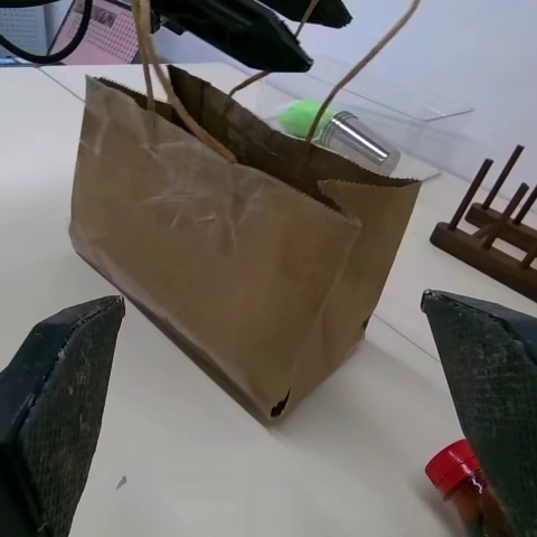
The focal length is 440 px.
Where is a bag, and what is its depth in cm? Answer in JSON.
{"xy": [257, 260], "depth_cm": 21.7}
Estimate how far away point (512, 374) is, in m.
0.071
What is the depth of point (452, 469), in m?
0.206
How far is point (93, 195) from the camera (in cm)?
28.6
